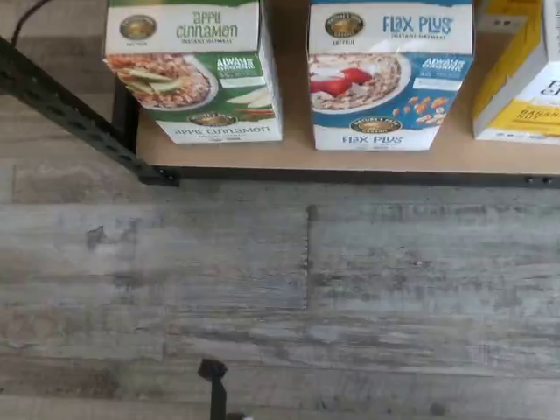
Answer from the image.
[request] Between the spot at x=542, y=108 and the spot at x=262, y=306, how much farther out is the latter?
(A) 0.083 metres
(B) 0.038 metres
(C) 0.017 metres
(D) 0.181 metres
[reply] D
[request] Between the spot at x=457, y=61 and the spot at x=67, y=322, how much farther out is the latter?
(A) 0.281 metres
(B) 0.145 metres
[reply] A
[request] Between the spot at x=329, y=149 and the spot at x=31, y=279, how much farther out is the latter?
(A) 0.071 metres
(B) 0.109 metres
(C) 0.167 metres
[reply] B
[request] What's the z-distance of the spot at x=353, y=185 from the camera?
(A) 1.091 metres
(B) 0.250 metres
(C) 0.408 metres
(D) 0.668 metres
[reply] D
